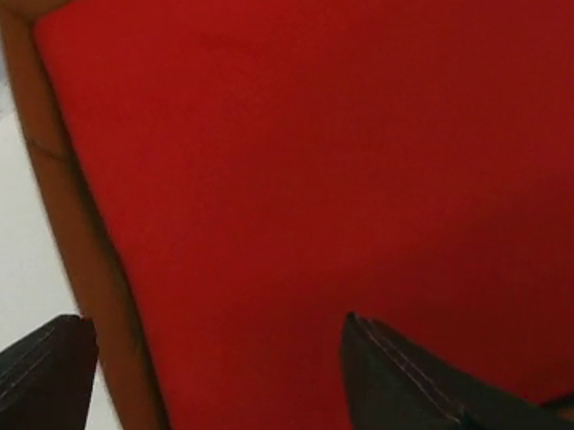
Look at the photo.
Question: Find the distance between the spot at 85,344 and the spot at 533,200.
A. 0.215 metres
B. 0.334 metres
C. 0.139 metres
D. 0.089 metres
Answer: C

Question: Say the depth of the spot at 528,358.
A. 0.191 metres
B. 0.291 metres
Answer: A

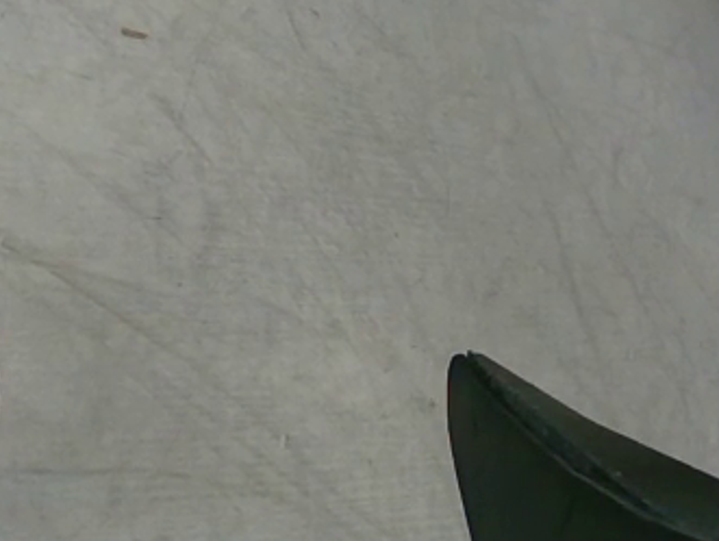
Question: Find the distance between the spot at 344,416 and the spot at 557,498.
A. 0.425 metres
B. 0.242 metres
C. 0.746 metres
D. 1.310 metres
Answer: B

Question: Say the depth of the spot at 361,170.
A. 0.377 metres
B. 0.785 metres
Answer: A

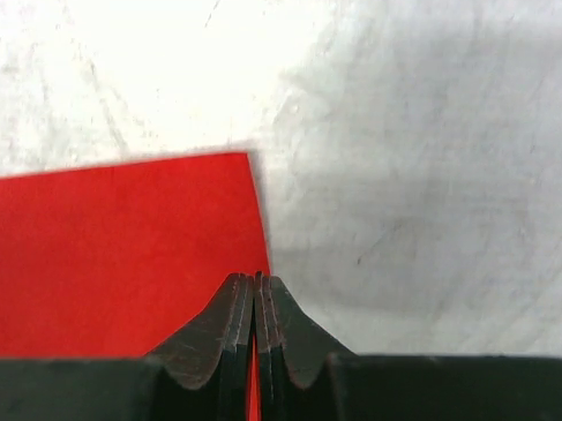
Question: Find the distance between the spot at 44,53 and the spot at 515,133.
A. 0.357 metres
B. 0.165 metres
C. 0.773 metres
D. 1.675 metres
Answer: B

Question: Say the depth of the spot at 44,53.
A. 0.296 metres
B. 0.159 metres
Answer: B

